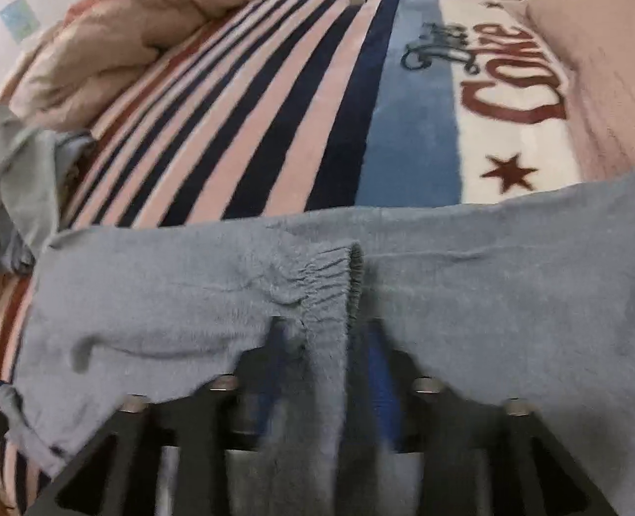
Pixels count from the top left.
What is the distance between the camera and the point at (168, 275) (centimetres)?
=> Its depth is about 16.4 centimetres.
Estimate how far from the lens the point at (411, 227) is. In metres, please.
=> Depth: 0.149 metres.
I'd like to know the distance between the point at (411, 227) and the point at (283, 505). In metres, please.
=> My estimate is 0.149 metres.
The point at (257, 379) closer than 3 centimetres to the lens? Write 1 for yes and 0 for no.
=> 0
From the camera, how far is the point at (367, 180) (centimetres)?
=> Somewhere near 19.1 centimetres.
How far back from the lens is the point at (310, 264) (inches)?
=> The depth is 5.5 inches.
